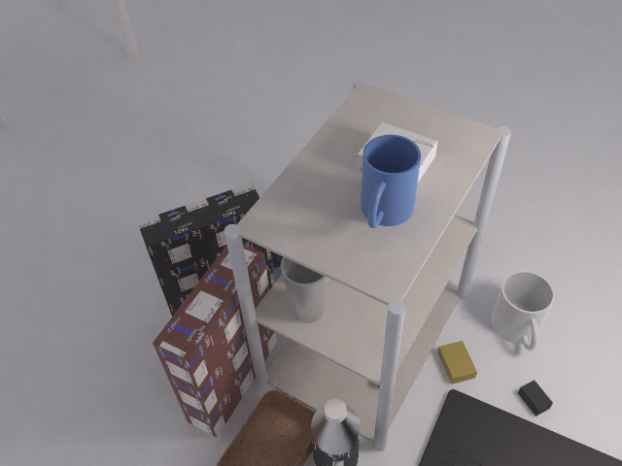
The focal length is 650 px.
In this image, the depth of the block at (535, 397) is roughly 105.6 cm.
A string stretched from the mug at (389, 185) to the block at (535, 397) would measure 52.5 cm.
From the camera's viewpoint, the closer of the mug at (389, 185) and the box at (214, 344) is the mug.
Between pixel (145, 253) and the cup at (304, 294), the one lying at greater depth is pixel (145, 253).
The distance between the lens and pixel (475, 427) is 103.8 cm.
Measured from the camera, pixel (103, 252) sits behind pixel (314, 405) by 22.7 cm.
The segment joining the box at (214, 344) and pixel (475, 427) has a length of 44.5 cm.
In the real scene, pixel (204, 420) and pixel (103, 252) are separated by 45.6 cm, point to point.
